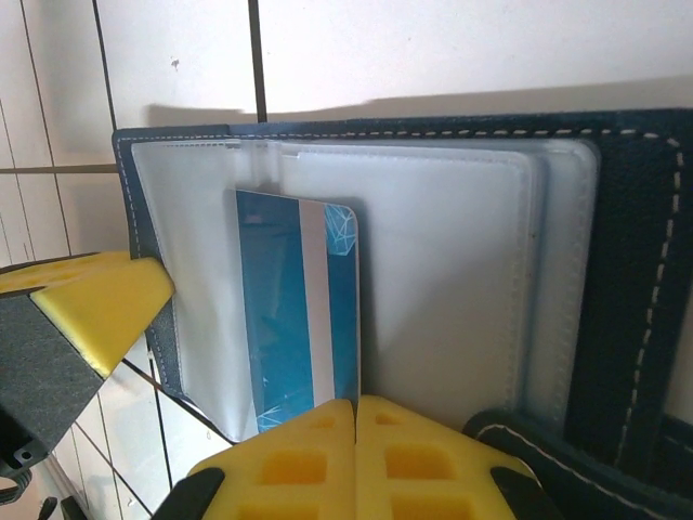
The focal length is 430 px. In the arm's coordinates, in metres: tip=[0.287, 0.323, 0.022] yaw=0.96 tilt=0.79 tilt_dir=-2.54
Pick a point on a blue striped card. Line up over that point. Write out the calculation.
Blue striped card: pixel (284, 325)
Where the gripper would land: (374, 410)
Error right in the image ≈ -0.025 m
Error up in the image ≈ 0.017 m
Image right, in the arm's axes = (cos(yaw), sin(yaw)) = (cos(0.96), sin(0.96)) = (0.574, 0.819)
Image up, in the arm's axes = (-sin(yaw), cos(yaw)) = (-0.819, 0.574)
Move = error right × image right + error up × image up = -0.025 × (0.574, 0.819) + 0.017 × (-0.819, 0.574) = (-0.028, -0.011) m
Goal = tip + move = (0.287, 0.323) + (-0.028, -0.011) = (0.259, 0.312) m
Distance to move = √((-0.028)² + (-0.011)²) = 0.030 m
Lined up already (within 0.02 m)? 0.030 ≥ 0.02, so no
